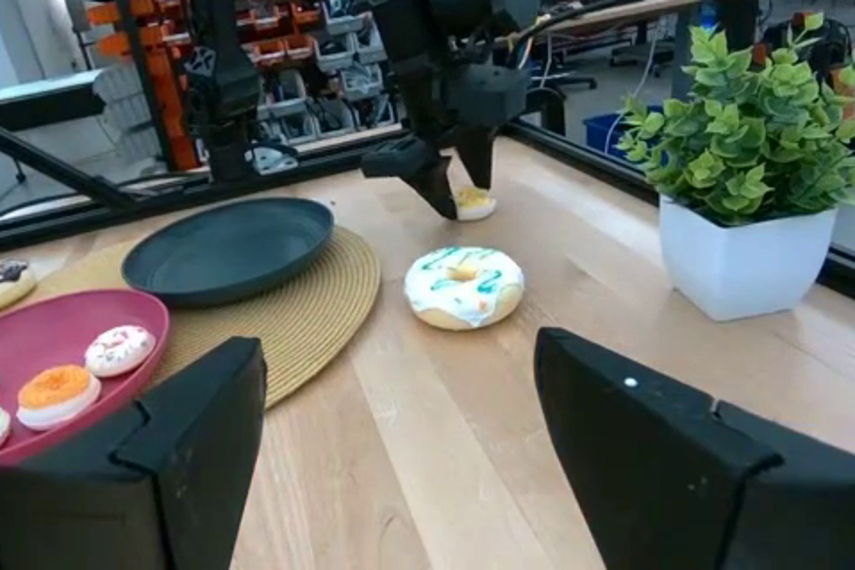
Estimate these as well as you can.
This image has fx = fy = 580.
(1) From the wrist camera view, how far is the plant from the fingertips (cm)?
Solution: 29.3 cm.
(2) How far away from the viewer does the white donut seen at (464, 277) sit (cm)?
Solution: 39.8 cm.
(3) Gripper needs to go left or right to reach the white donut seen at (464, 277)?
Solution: Right.
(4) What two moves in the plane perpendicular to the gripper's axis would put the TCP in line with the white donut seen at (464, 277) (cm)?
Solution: Right 7.0 cm, down 10.2 cm.
